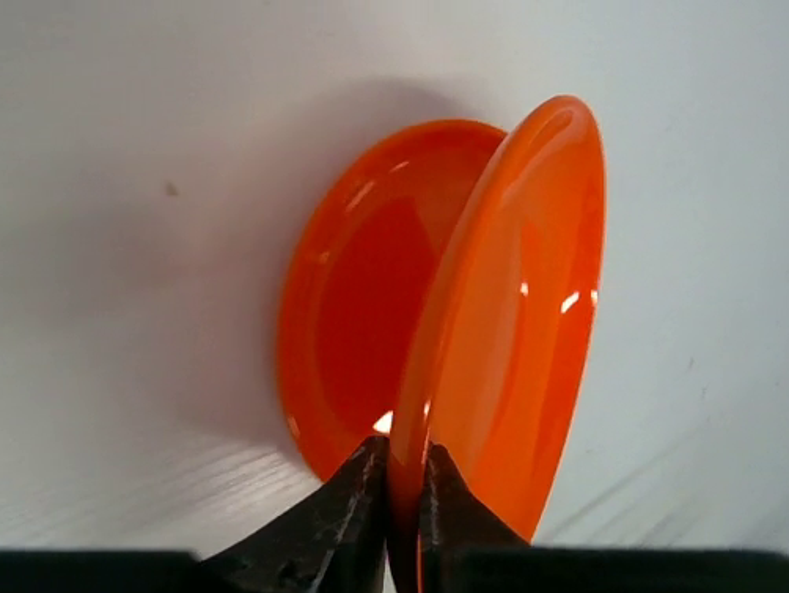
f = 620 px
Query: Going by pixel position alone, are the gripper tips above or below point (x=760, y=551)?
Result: In the shot, the gripper tips are above point (x=760, y=551).
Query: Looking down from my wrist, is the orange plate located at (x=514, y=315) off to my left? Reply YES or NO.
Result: NO
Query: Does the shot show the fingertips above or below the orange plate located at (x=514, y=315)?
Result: The fingertips appear below the orange plate located at (x=514, y=315) in the shot.
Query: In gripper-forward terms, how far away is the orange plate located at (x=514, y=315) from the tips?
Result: 77 mm or so.
